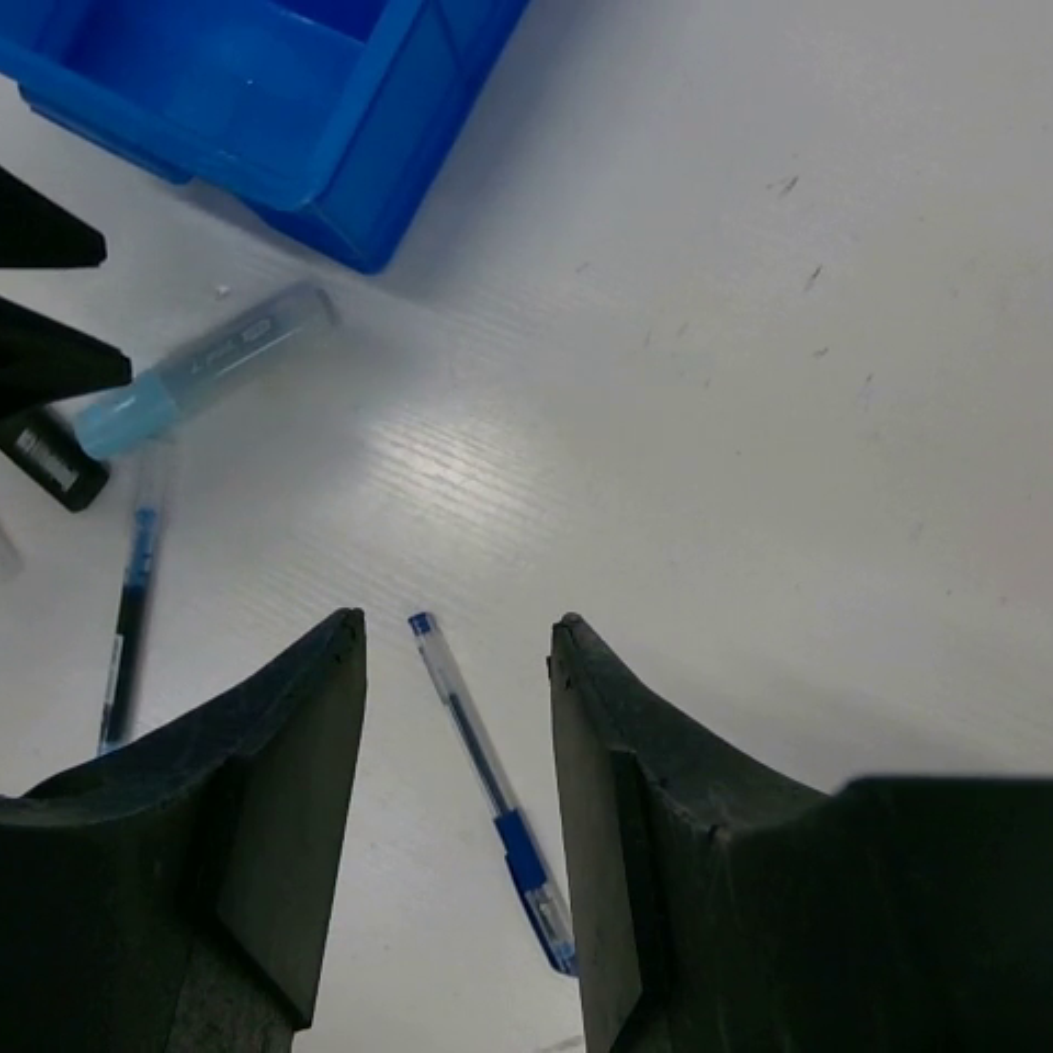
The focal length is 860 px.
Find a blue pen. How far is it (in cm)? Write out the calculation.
Pixel: (545, 909)
Endpoints: (422, 612), (573, 975)
Apparent size = sqrt((573 - 422)**2 + (975 - 612)**2) = 393 px
True size ~ 15.1 cm
Distance = focal length * true size / apparent size = 860 * 15.1 / 393 = 33.0 cm
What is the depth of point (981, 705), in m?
0.305
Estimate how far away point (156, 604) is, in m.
0.368
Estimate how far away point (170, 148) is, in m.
0.284
